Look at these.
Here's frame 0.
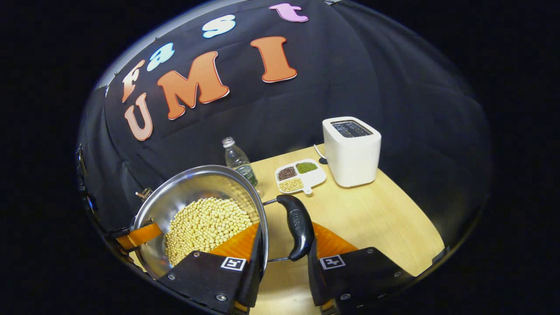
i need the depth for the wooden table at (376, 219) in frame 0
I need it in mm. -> The camera is 236 millimeters from the wooden table at (376, 219) in frame 0.
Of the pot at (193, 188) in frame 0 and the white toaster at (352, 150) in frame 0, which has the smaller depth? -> The pot is the nearer one.
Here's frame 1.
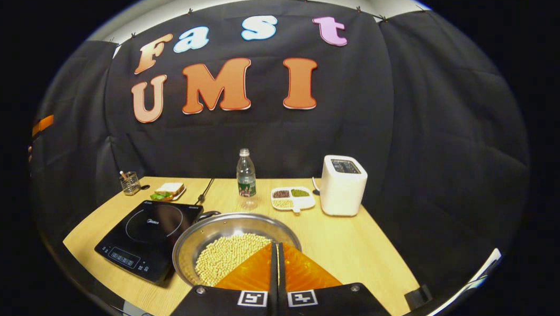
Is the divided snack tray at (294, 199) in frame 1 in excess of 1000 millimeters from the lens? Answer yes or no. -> no
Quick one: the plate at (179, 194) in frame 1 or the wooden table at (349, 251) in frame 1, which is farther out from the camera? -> The plate.
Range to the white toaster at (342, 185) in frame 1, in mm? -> Roughly 459 millimeters.
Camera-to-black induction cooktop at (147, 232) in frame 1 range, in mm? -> The depth is 302 millimeters.
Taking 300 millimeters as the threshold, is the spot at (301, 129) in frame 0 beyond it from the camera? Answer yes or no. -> yes
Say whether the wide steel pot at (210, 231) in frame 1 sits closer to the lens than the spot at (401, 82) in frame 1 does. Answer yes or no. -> yes
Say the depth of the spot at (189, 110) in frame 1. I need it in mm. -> It's about 730 millimeters away.
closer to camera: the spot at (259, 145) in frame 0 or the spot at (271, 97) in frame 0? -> The nearer one is the spot at (271, 97) in frame 0.
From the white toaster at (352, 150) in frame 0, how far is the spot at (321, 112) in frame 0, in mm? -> About 423 millimeters.
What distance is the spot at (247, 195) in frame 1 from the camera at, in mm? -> About 533 millimeters.
